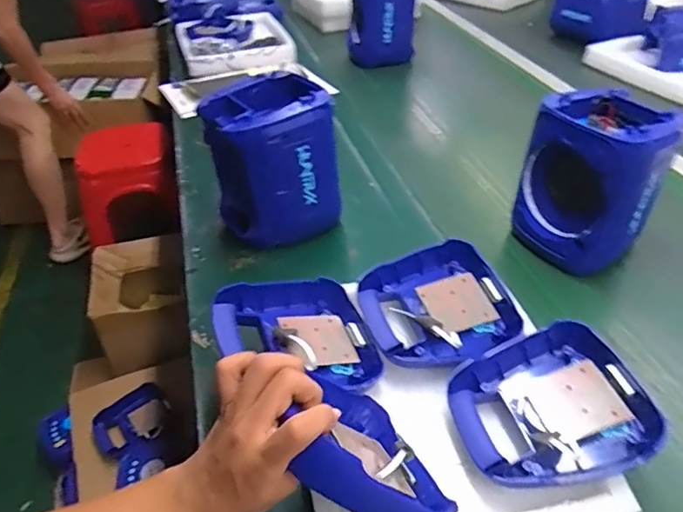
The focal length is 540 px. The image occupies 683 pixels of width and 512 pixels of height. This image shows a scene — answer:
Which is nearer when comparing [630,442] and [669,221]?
[630,442]

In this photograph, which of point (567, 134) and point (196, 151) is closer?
point (567, 134)

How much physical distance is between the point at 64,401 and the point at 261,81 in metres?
1.080

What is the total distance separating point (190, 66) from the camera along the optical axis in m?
1.419

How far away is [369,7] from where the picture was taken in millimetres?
1470

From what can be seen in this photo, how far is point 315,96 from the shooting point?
2.525 feet

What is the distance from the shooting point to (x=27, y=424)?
141.4cm

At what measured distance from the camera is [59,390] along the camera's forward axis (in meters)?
1.481

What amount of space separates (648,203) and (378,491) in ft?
1.902

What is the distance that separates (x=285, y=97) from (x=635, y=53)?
1.152 meters

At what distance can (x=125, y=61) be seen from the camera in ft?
7.453

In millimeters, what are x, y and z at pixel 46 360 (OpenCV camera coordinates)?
(-860, 305, 1584)

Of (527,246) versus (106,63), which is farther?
(106,63)

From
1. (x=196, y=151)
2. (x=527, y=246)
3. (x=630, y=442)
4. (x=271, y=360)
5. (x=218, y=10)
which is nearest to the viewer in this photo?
(x=271, y=360)

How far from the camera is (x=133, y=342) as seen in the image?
143.0 cm

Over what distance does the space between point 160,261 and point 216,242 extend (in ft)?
2.878

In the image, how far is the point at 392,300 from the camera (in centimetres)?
68.9

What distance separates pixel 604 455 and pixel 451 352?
190 mm

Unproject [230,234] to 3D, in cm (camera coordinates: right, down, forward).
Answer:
(-17.7, -3.4, 86.2)

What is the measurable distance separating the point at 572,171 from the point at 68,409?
4.309 feet

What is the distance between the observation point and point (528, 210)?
845mm

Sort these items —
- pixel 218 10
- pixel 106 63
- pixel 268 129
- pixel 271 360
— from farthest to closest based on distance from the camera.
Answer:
pixel 106 63
pixel 218 10
pixel 268 129
pixel 271 360

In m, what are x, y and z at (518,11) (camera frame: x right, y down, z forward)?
(0.640, -0.885, 1.970)
